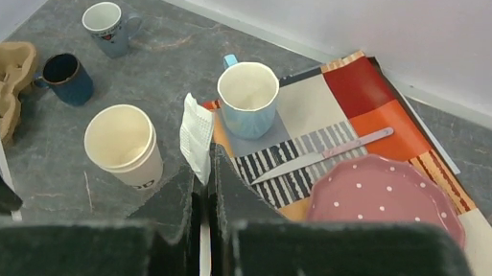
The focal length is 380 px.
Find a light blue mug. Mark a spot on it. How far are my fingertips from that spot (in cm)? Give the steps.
Where the fingertips would meet: at (207, 153), depth: about 14.9 cm
Light blue mug: at (248, 85), depth: about 56.0 cm
Ahead = object depth - fingertip depth = 56.0 - 14.9 = 41.1 cm
Right of the fingertips: about 5.7 cm
Down from the fingertips: about -4.4 cm
Distance = sqrt(ahead^2 + right^2 + down^2) = sqrt(41.1^2 + 5.7^2 + (-4.4)^2) = 41.7 cm
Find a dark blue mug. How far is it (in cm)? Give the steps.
Location: (63, 74)
Edges: (45, 64), (92, 93)
Size in pixels = sqrt((92 - 45)^2 + (93 - 64)^2) = 55 px
Physical size: about 8.9 cm
Depth = focal length * physical size / size in pixels = 380 * 8.9 / 55 = 61.5 cm
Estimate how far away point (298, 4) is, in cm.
63.7
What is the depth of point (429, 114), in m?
0.587
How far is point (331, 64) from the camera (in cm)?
64.4
